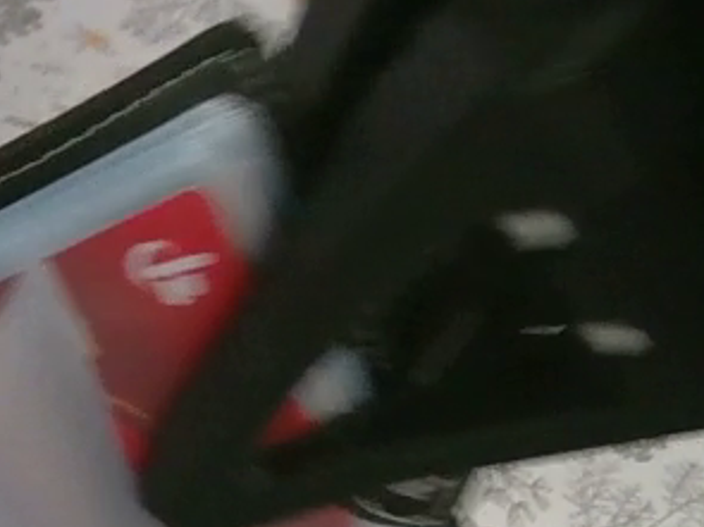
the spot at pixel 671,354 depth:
137 millimetres
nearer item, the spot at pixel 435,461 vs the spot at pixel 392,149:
the spot at pixel 392,149
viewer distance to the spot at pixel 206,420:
138 millimetres
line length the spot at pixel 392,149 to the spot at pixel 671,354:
44 millimetres
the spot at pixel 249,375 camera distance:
135 millimetres
